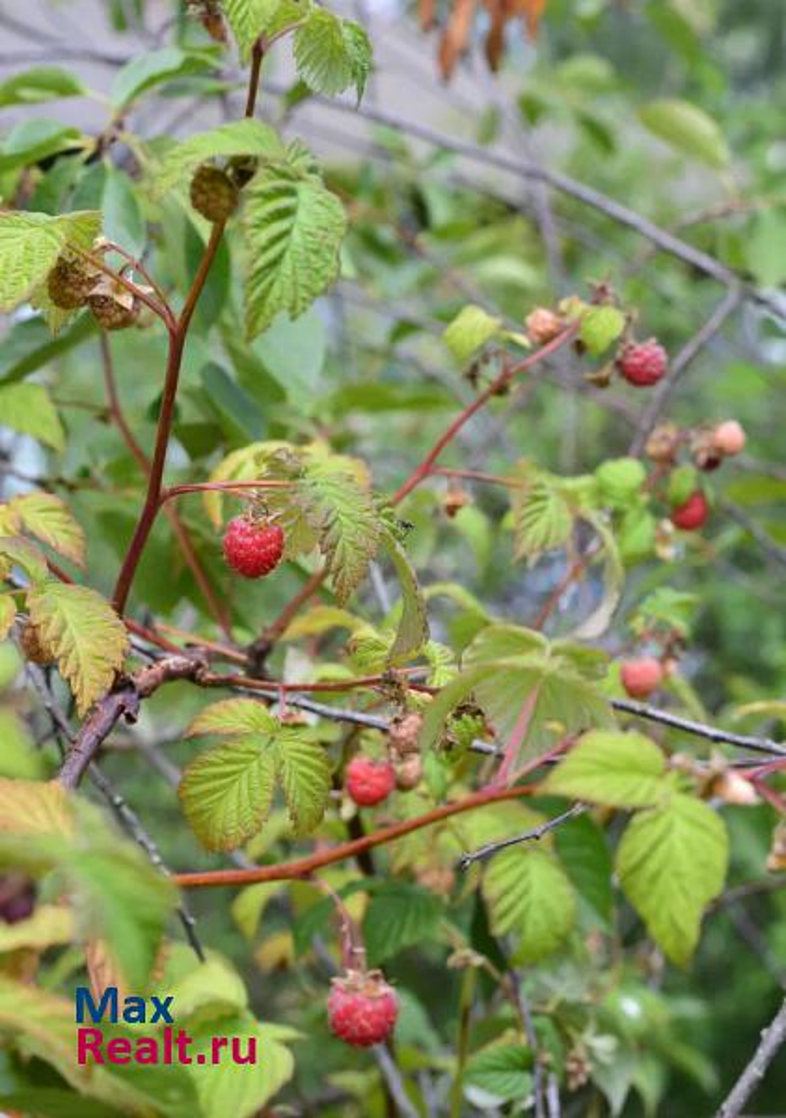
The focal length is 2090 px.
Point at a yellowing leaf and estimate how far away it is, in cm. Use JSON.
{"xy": [81, 638], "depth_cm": 51.9}
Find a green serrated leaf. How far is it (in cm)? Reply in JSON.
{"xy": [522, 682], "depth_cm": 49.5}
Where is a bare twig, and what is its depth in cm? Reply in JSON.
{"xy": [112, 798], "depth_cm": 60.6}
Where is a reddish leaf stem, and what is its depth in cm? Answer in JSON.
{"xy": [354, 845], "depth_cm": 53.1}
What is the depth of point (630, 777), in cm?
46.2
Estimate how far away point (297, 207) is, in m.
0.526
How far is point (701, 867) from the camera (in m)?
0.465
